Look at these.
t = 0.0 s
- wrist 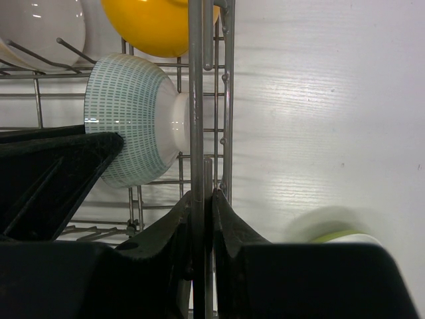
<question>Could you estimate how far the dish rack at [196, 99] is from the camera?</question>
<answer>around 11.3cm</answer>
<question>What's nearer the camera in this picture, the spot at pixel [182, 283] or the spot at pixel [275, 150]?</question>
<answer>the spot at pixel [182, 283]</answer>
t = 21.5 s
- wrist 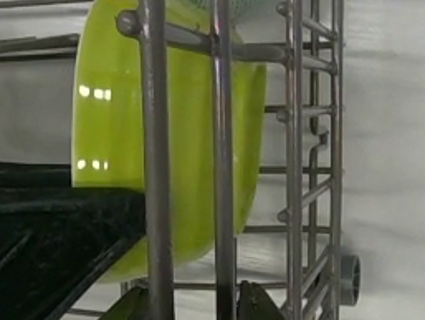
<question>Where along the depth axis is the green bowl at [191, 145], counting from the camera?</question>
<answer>around 19.4cm</answer>
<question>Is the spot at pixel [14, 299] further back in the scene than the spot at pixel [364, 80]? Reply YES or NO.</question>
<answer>NO</answer>
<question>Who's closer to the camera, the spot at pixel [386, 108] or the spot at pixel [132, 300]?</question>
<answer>the spot at pixel [132, 300]</answer>
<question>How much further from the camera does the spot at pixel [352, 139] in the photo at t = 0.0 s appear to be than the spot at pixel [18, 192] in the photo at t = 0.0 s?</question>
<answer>around 17.6cm</answer>
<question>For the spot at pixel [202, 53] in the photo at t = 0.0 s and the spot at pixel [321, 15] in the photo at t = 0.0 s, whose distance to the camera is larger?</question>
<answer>the spot at pixel [321, 15] in the photo at t = 0.0 s</answer>
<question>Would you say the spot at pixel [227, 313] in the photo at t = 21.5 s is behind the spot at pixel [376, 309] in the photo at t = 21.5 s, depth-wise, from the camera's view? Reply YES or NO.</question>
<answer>NO</answer>
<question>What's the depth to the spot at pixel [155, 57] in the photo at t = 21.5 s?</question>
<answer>around 11.9cm</answer>
